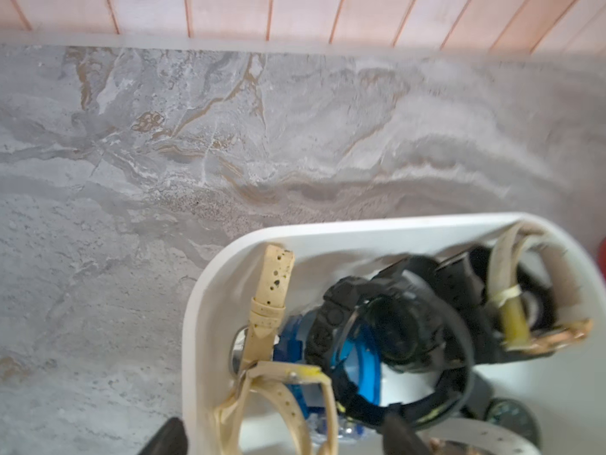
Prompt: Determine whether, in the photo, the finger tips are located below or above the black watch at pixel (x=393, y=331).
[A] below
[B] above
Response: A

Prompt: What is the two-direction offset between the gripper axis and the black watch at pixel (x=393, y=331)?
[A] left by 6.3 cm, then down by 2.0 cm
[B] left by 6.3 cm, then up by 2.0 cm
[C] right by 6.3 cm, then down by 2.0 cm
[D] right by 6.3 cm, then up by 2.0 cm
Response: C

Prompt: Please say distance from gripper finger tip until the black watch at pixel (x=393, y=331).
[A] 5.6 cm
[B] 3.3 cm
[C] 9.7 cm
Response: C

